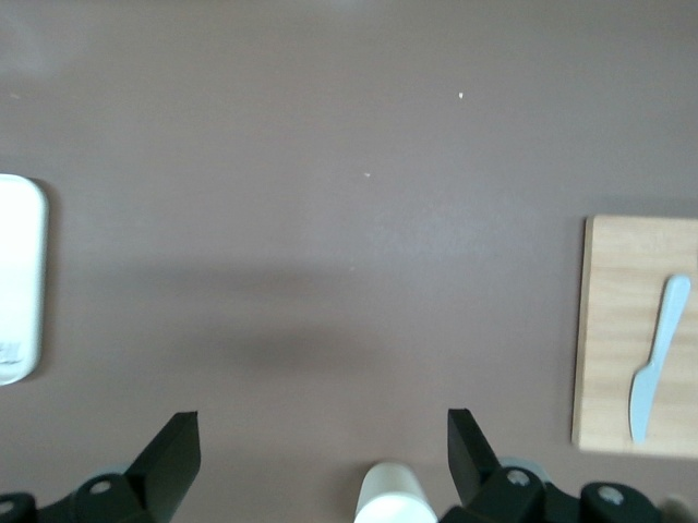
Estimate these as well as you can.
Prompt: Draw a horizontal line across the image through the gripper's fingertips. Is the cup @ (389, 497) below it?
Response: yes

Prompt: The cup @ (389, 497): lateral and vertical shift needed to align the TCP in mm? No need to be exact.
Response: 46 to the right; 168 down

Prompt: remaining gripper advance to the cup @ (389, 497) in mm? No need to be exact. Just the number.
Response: 185

